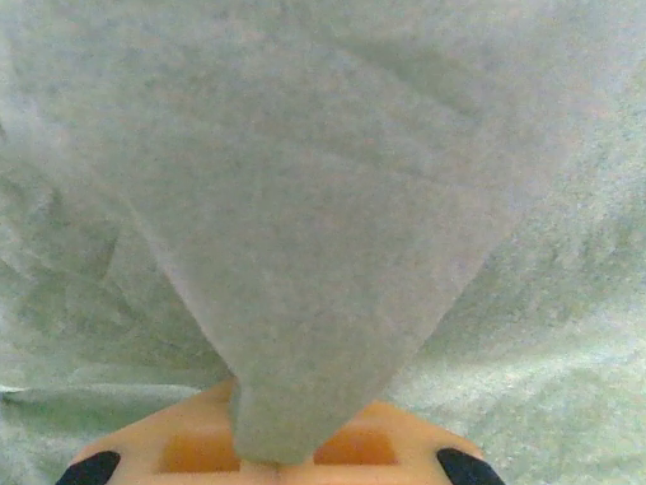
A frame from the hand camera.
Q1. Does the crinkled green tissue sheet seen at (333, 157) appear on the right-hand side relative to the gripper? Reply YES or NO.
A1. YES

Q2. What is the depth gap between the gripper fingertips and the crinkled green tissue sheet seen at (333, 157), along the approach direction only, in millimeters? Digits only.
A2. 25

